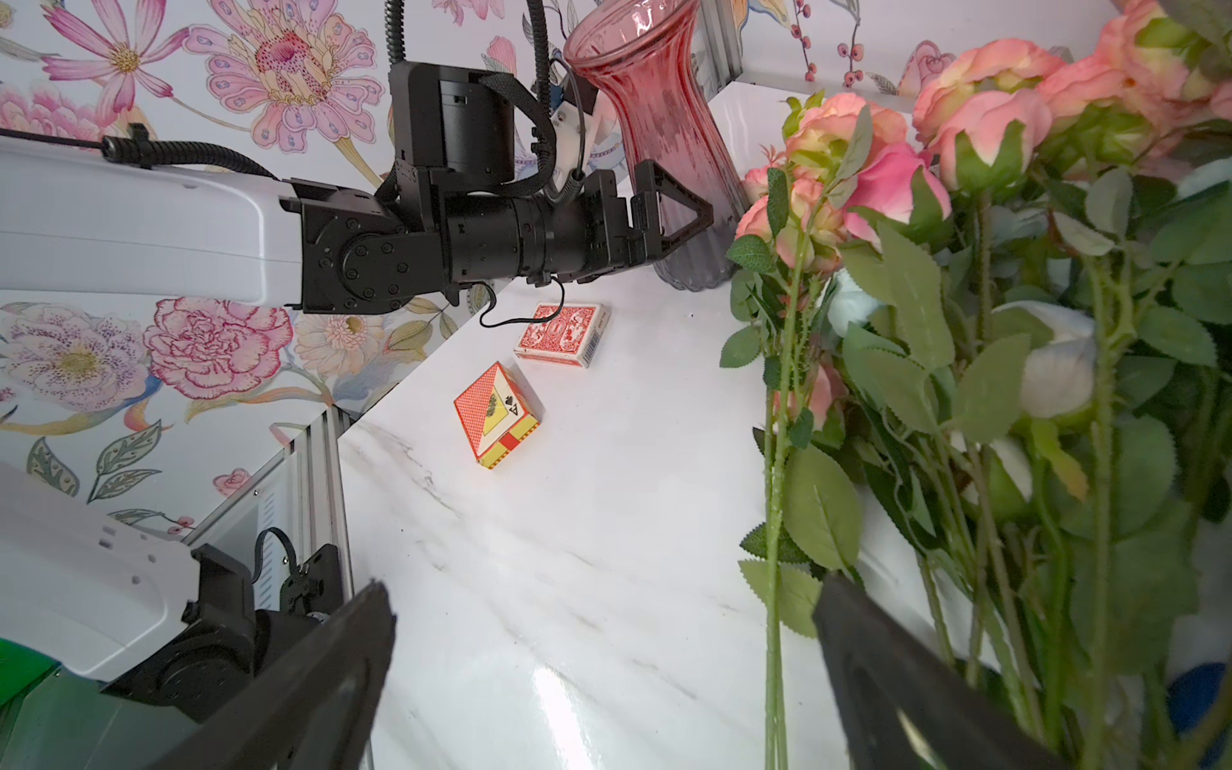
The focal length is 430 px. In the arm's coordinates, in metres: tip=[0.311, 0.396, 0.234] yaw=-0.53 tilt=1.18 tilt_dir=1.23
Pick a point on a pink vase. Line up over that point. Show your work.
Pink vase: at (626, 49)
Spot straight below the gripper: (758, 692)
Gap right in the image ≈ 0.016 m (measured parallel to the ground, though from here the point appears left of the landing spot)
Gap up in the image ≈ 0.301 m
Image right, in the arm's axes = (cos(yaw), sin(yaw)) = (cos(-0.53), sin(-0.53)) = (0.863, -0.506)
Image up, in the arm's axes = (-sin(yaw), cos(yaw)) = (0.506, 0.863)
Move = gap right · image right + gap up · image up = 0.016 · (0.863, -0.506) + 0.301 · (0.506, 0.863) = (0.166, 0.252) m
Goal = tip + move = (0.311, 0.396) + (0.166, 0.252) = (0.477, 0.648) m
Distance to move = √(0.166² + 0.252²) = 0.302 m
Lined up already (within 0.02 m)? 0.302 ≥ 0.02, so no
